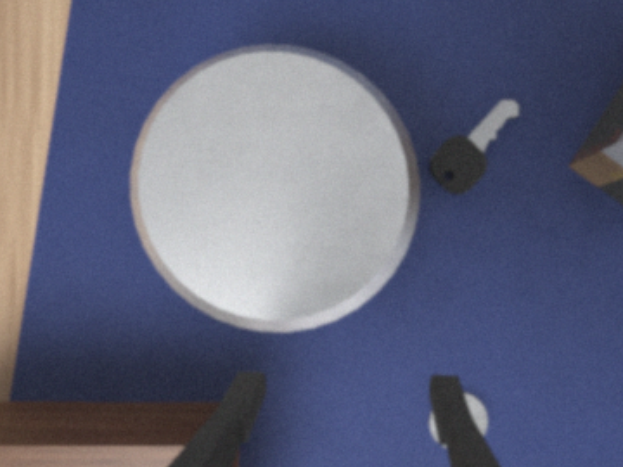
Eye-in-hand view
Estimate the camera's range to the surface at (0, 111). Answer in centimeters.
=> ~18.2 centimetres
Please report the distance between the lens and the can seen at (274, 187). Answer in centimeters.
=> ~13.4 centimetres
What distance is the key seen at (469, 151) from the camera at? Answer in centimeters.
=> ~16.1 centimetres
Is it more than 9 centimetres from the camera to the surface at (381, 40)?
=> yes
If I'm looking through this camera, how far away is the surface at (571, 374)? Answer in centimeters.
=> ~15.4 centimetres
